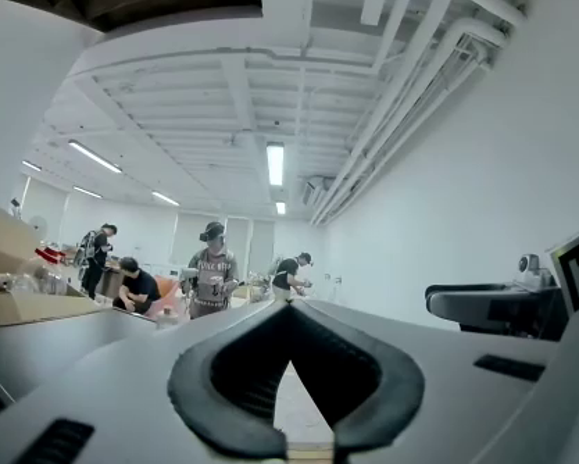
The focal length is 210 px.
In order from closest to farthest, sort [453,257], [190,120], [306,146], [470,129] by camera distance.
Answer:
1. [470,129]
2. [453,257]
3. [190,120]
4. [306,146]

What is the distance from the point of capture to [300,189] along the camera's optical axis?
12.912 feet

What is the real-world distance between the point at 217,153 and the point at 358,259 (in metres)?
2.70

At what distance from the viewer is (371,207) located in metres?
2.70

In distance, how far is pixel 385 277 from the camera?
2271mm

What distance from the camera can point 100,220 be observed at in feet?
13.31

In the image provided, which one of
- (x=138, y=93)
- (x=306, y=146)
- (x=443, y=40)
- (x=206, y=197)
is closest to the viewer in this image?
(x=443, y=40)

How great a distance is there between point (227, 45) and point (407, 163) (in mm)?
1834

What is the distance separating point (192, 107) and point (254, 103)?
731 mm

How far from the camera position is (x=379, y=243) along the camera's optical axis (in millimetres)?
2454

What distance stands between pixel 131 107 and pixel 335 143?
8.425ft

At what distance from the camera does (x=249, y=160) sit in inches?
121.88

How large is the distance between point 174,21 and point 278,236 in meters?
4.16

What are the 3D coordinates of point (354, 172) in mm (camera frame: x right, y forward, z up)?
(809, 2444, 715)

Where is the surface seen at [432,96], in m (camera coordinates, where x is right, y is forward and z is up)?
(1.021, 1.110, 0.916)

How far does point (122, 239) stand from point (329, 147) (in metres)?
4.92

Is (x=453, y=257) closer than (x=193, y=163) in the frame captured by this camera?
Yes

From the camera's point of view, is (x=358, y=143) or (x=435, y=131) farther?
(x=358, y=143)

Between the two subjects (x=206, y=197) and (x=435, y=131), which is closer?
(x=435, y=131)

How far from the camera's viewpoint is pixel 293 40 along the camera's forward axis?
0.91 metres

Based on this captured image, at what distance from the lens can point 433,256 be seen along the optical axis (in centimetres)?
144.9

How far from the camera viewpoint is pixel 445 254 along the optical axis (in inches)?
52.22

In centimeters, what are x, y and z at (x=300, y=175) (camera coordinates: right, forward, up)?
(19.6, 357.8, 98.5)
